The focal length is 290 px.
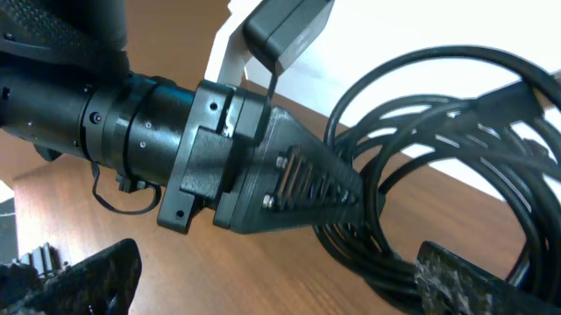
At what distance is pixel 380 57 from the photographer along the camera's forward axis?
2.084 ft

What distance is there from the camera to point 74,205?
68.3 cm

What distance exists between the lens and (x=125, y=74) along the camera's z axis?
0.489ft

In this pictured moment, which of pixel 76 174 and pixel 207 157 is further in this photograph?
pixel 76 174

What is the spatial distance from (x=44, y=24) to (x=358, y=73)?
67.7 centimetres

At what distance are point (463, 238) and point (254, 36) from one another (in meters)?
0.55

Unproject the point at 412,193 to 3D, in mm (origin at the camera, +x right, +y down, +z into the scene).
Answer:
(287, 81, 607)

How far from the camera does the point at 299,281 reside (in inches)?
19.06

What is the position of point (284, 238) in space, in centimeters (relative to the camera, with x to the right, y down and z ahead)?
(1.2, 16.0, 55.4)

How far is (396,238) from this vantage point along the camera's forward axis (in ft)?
1.73

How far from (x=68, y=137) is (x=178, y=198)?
2.78 inches

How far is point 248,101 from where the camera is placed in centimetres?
11.2

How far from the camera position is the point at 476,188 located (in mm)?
599

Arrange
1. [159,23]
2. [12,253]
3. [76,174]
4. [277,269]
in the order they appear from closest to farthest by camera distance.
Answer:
[277,269] < [12,253] < [76,174] < [159,23]

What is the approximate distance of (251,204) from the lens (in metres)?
0.14

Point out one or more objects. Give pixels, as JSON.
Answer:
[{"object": "cables", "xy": [438, 140]}]

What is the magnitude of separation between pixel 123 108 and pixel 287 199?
0.296ft

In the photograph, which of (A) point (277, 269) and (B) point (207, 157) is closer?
(B) point (207, 157)
